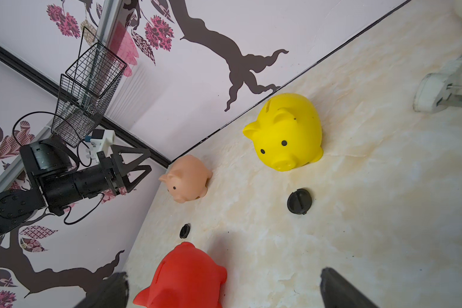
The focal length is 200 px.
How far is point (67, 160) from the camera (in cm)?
41.7
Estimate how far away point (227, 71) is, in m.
0.576
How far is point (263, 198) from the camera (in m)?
0.367
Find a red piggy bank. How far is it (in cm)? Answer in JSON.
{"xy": [179, 298], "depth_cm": 26.1}
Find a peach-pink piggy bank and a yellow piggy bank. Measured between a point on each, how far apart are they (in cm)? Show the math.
Peach-pink piggy bank: pixel (185, 179), depth ≈ 50.5 cm
Yellow piggy bank: pixel (284, 133), depth ≈ 27.1 cm
Gap across the image ≈ 19.1 cm
Depth gap = 50.5 − 27.1 = 23.4 cm
Total distance = √(gap across the image² + depth gap²) = √(19.1² + 23.4²) = 30.2 cm
